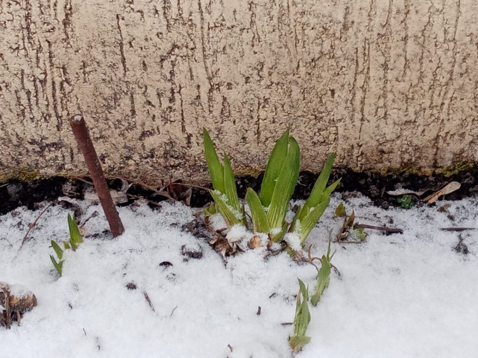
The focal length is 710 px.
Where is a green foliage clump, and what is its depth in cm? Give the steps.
Position in the image: (269, 191)
Edges: (211, 181), (329, 202)
Size in the image = sqrt((329 - 211)^2 + (202 - 181)^2) = 120 px
Physical size ≈ 14.7 cm
Depth = focal length * physical size / size in the image = 710 * 14.7 / 120 = 87.0 cm
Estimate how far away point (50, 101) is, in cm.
91.7
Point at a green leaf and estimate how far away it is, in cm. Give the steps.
Position in the image: (285, 186)
Edges: (272, 228), (296, 141)
Size in the image = sqrt((296 - 272)^2 + (228 - 141)^2) = 90 px
Physical size ≈ 10.9 cm
Depth = focal length * physical size / size in the image = 710 * 10.9 / 90 = 86.0 cm
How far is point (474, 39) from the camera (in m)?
0.882
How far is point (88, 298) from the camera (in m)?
0.854
